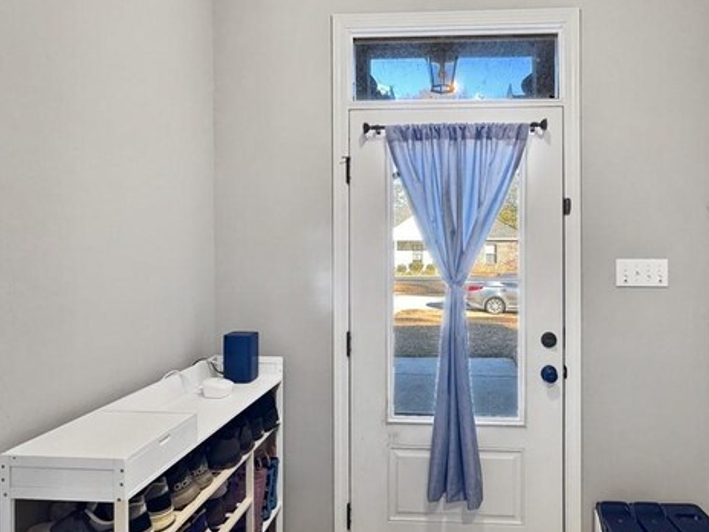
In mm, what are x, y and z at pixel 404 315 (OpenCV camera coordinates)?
(210, 214, 2846)

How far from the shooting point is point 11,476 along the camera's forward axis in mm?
1313

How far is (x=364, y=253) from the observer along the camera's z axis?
2.83 m

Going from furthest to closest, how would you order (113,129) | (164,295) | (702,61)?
(702,61), (164,295), (113,129)

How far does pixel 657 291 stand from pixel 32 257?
2357 mm

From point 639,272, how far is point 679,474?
32.9 inches

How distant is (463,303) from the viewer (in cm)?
277

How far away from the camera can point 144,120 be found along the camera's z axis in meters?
2.13

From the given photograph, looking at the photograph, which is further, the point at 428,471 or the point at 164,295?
the point at 428,471

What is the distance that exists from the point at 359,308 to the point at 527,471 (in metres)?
0.98

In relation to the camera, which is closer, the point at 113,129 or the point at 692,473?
the point at 113,129

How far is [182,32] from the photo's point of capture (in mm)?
2493

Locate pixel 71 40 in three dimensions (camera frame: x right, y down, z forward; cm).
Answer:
(-74, -59, 168)

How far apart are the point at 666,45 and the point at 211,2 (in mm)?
1891

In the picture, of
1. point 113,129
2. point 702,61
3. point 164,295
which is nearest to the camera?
point 113,129

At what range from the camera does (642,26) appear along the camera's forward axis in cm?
278

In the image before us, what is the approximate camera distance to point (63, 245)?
163 cm

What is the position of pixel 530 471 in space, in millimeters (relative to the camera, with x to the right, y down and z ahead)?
(734, 861, 2796)

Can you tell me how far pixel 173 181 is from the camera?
2384 mm

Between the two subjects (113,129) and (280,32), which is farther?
(280,32)

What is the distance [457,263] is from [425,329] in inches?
12.5

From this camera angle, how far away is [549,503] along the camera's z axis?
280 centimetres

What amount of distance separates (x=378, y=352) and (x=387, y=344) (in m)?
0.05
